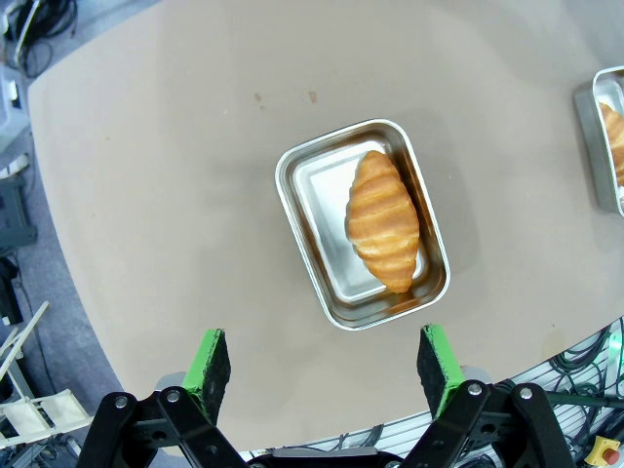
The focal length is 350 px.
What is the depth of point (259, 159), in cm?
36.4
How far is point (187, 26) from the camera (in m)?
0.34
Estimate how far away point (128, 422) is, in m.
0.08
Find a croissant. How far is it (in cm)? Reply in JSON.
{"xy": [382, 218], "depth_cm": 32.8}
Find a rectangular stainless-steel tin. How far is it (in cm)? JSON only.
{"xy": [315, 173], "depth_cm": 36.4}
